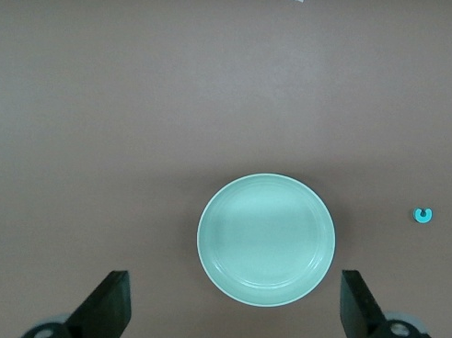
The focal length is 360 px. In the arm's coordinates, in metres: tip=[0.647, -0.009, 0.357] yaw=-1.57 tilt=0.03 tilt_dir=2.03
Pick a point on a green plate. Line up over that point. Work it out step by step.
Green plate: at (265, 236)
Where the gripper would land: (259, 160)
Error right in the picture ≈ 0.007 m
Error up in the picture ≈ -0.113 m
Picture right, in the arm's axes = (cos(yaw), sin(yaw)) = (cos(-1.57), sin(-1.57)) = (0.001, -1.000)
Picture up, in the arm's axes = (-sin(yaw), cos(yaw)) = (1.000, 0.001)
Move = error right × picture right + error up × picture up = 0.007 × (0.001, -1.000) + (-0.113) × (1.000, 0.001) = (-0.113, -0.007) m
Goal = tip + move = (0.647, -0.009) + (-0.113, -0.007) = (0.534, -0.016) m
Length of the move = √((-0.113)² + (-0.007)²) = 0.113 m
Lined up before moving (within 0.02 m)? 0.113 ≥ 0.02, so no
